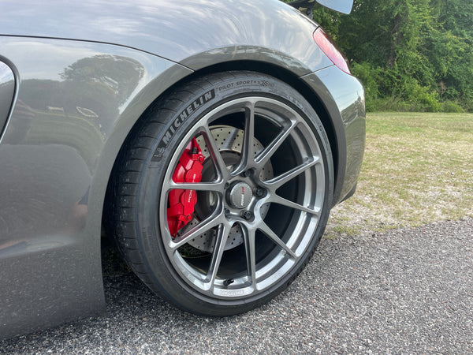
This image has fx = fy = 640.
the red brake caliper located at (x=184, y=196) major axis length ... 0.25 metres
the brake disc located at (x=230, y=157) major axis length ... 0.35 metres
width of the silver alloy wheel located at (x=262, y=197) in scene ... 0.52 metres
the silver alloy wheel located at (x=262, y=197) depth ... 1.65 metres
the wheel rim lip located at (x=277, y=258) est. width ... 0.51 metres
